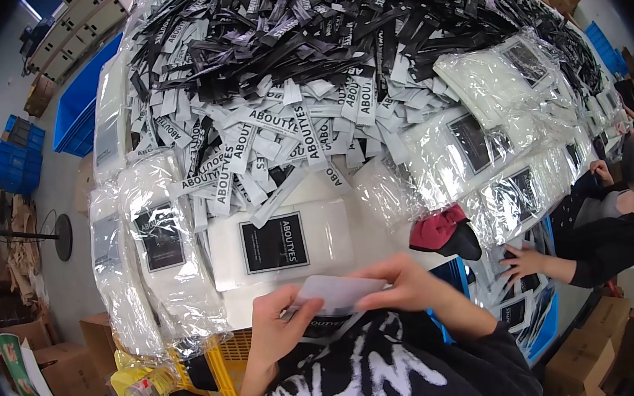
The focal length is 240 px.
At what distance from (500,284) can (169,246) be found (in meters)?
0.749

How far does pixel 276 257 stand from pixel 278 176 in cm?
13.2

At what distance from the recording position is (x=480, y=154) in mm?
286

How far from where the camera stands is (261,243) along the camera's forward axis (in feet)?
1.208

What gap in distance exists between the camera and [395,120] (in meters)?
0.311

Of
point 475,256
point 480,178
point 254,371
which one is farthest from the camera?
point 475,256

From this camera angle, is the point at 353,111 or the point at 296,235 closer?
the point at 353,111

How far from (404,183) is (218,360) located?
1.725ft

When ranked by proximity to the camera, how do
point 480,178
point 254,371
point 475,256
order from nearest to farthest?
point 254,371 → point 480,178 → point 475,256

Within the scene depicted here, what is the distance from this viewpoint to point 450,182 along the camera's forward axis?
11.73 inches

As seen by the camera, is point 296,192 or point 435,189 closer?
point 435,189

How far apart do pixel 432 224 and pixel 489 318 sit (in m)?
0.183

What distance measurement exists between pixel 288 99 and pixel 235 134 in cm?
9.3

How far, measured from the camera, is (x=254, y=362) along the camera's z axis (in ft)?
0.792

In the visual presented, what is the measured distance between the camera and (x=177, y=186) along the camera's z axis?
306 millimetres

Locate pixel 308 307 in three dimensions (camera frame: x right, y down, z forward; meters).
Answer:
(-0.009, 0.118, 0.234)

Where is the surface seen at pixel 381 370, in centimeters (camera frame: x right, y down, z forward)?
(7.5, 19.9, 21.3)

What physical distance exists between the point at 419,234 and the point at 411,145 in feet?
0.469

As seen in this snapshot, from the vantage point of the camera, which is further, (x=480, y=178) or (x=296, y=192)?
(x=296, y=192)

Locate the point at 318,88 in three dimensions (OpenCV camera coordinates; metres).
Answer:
(0.002, -0.150, 0.296)

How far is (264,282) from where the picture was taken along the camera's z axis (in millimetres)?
354

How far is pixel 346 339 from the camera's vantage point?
0.291m

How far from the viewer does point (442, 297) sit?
0.240m
